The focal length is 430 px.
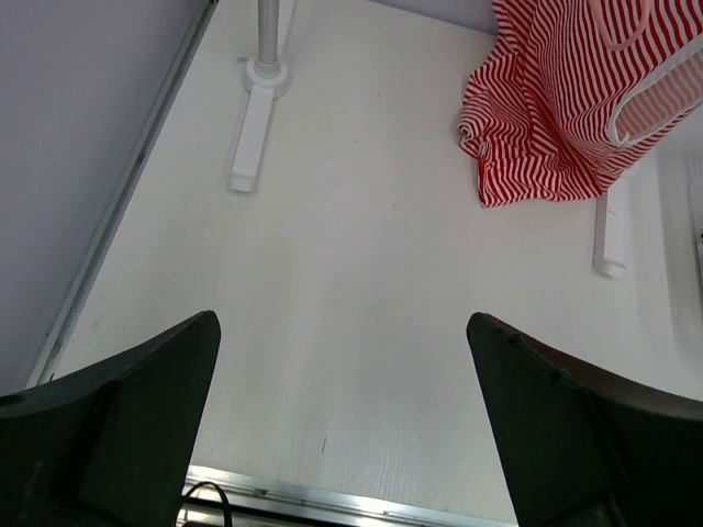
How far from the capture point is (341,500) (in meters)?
0.423

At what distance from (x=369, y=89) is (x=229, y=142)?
217 mm

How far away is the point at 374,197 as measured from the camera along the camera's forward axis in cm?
55.2

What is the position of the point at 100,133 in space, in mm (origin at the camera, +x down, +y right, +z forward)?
(-152, -287, 481)

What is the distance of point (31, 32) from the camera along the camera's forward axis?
0.358 m

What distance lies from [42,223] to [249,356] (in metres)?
0.246

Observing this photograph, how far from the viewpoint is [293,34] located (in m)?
0.630

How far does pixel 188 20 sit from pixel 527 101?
0.512 m

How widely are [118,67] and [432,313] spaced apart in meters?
0.463

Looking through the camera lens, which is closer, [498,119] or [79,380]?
[79,380]

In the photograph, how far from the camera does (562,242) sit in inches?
22.53

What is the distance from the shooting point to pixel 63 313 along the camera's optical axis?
45.3 centimetres

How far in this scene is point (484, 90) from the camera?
619 mm

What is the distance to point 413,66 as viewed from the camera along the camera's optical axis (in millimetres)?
643

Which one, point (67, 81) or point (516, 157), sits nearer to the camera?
point (67, 81)

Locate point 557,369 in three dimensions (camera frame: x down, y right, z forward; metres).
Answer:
(0.022, 0.045, 0.093)

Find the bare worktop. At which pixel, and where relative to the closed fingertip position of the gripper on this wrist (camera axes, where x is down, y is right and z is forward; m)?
(363, 220), offset (-0.079, 0.014, 0.388)
